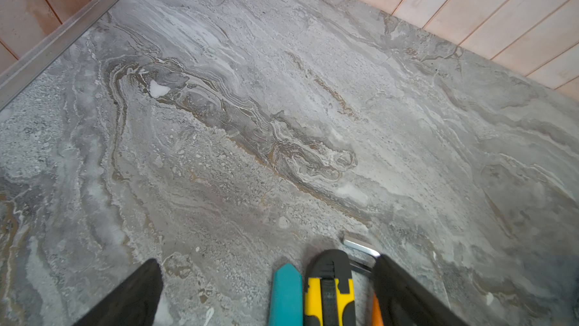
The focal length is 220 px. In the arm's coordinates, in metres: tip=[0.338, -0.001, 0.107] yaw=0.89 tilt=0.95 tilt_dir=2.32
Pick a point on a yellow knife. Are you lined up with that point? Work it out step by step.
Yellow knife: at (330, 294)
Spot straight below the gripper: (241, 267)
Error right in the picture ≈ 0.069 m
Error up in the picture ≈ -0.019 m
Picture right, in the arm's axes = (cos(yaw), sin(yaw)) = (cos(0.89), sin(0.89)) = (0.629, 0.777)
Picture up, in the arm's axes = (-sin(yaw), cos(yaw)) = (-0.777, 0.629)
Move = error right * picture right + error up * picture up = 0.069 * (0.629, 0.777) + (-0.019) * (-0.777, 0.629) = (0.058, 0.042) m
Goal = tip + move = (0.338, -0.001) + (0.058, 0.042) = (0.396, 0.041) m
Length of the move = sqrt(0.058^2 + 0.042^2) = 0.072 m
Lined up (within 0.02 m)? 0.072 >= 0.02, so no
